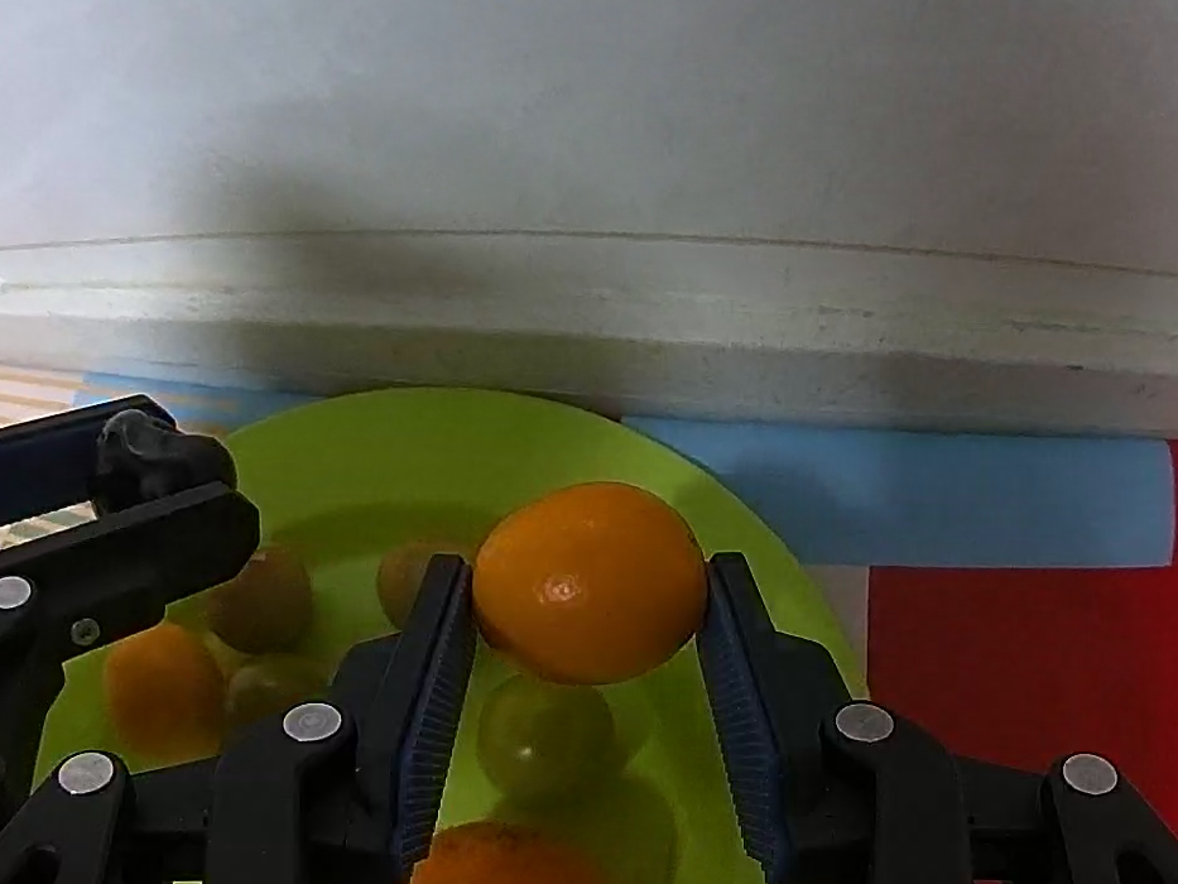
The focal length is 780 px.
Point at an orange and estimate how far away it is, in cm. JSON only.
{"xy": [587, 585], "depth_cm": 10.0}
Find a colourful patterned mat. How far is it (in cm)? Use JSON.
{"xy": [1145, 634], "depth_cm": 15.1}
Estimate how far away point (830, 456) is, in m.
0.190
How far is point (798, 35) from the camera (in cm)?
13.5
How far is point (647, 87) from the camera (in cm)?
15.0
